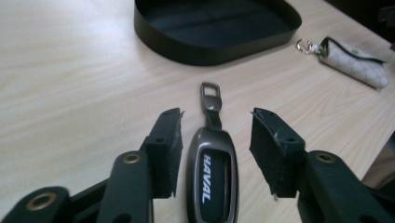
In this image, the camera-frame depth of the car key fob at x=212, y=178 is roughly 14.8cm.
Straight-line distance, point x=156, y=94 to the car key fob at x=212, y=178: 10.1cm.
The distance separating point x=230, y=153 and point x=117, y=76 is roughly 13.4cm.
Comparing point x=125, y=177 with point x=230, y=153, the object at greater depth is point x=230, y=153.
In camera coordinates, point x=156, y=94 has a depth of 20.4cm.
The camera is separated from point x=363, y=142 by 24.1cm.
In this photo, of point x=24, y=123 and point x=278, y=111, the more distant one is point x=278, y=111.
